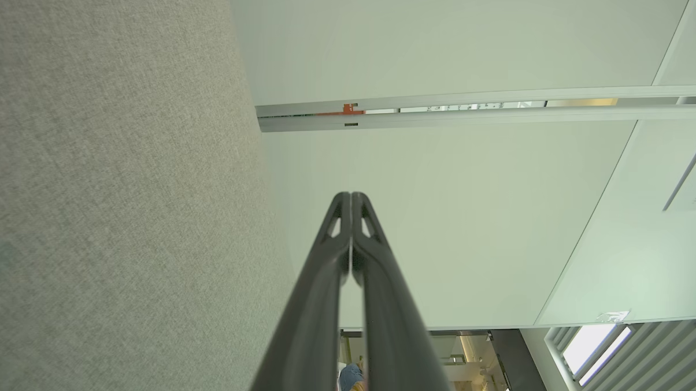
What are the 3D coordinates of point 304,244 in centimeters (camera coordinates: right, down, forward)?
(-14.9, 16.8, 97.8)

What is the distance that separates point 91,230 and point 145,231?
0.119 ft

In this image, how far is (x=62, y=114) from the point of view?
12.9 cm

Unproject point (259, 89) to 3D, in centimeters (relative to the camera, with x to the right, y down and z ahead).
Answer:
(-21.8, -26.5, 68.7)

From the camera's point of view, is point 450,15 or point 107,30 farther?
point 450,15

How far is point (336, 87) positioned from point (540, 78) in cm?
48.7

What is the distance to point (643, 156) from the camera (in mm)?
762

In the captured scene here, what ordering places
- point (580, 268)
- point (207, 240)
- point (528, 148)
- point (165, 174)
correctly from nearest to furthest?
point (165, 174) → point (207, 240) → point (528, 148) → point (580, 268)

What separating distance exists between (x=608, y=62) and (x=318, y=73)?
680 mm

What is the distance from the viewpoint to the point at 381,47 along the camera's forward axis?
2.061ft

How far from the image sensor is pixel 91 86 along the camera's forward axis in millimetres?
144

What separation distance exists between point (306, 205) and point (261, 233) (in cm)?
50.6

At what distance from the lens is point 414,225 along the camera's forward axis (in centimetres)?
92.8

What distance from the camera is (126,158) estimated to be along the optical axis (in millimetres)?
168

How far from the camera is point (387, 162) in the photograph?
794 mm

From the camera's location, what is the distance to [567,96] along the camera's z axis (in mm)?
678

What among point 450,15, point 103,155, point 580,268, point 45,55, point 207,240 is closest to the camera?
point 45,55

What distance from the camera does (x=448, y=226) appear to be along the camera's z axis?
926 millimetres

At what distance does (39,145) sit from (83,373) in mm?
120

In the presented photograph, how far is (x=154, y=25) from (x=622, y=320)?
1778 mm

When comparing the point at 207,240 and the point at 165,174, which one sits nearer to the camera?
the point at 165,174

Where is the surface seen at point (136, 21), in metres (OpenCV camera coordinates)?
(-0.140, -0.115, 0.173)

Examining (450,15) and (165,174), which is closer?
(165,174)
